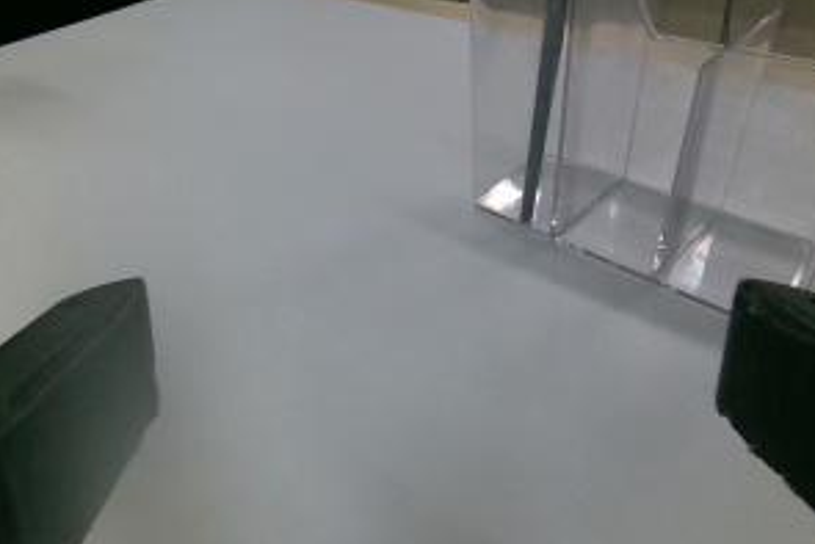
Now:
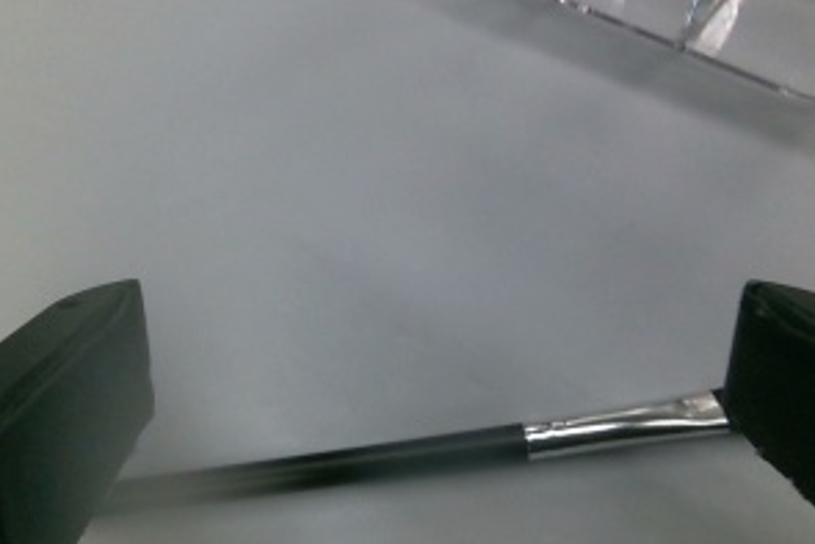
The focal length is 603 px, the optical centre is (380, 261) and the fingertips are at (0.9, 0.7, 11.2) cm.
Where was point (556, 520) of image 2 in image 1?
out of view
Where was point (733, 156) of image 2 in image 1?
[707, 368]
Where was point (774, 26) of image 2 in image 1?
[733, 272]
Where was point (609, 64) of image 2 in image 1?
[598, 292]
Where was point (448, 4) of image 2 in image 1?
[465, 237]
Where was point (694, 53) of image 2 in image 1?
[668, 287]
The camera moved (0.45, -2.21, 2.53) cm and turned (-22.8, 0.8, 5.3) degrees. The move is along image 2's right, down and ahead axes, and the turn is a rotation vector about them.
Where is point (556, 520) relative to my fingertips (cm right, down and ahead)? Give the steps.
In image 1: out of view, so can't triangulate
Depth by eye ≈ 11.8 cm
Right of the camera = (x - centre x) × depth / focal length = (556 - 380) × 11.8 / 603 = 3.4 cm
Down from the camera = (y - centre y) × depth / focal length = (520 - 261) × 11.8 / 603 = 5.1 cm
Offset = (right, down, depth) - fingertips = (3.4, 5.1, 11.8) - (0.9, 0.7, 11.2) = (2.5, 4.4, 0.6) cm
Between the fingers? no
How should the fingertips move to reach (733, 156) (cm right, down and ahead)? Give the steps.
In image 1: (707, 368)
Lens distortion: small
With the camera's turn undone = (707, 368) rotated by (22.8, -0.8, -5.3) degrees = (700, 94)
Shift in y = 94 - 156 = -62 px
Pixels from centre = 94 - 261 = -167 px
Depth = (focal length × move down - pixels from centre × move ahead) / shift = (603 × (-2.21) - (-167) × 2.53) / (-62) = (-1332.63 - (-422.51)) / (-62) = -910.12 / (-62) = 14.7 cm
Right of the camera = (x - centre x) × depth / focal length = (733 - 380) × 14.7 / 603 = 8.6 cm
Down from the camera = (y - centre y) × depth / focal length = (156 - 261) × 14.7 / 603 = -2.6 cm
Offset = (right, down, depth) - fingertips = (8.6, -2.6, 14.7) - (0.9, 0.7, 11.2) = (7.7, -3.3, 3.5) cm
Between the fingers? no
